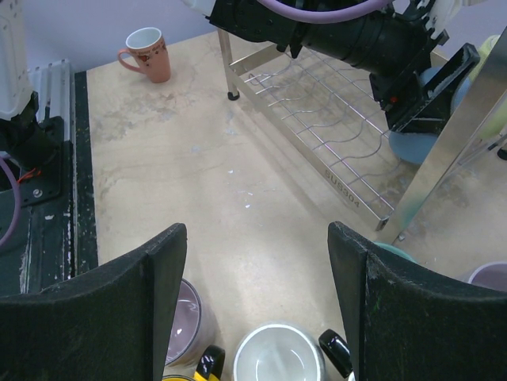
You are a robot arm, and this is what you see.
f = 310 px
If the photo were flipped vertically, which side would the black handle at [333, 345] be on, right or left? right
A hand reaching in from which edge of the photo is less likely to knock the black handle, left or right? left
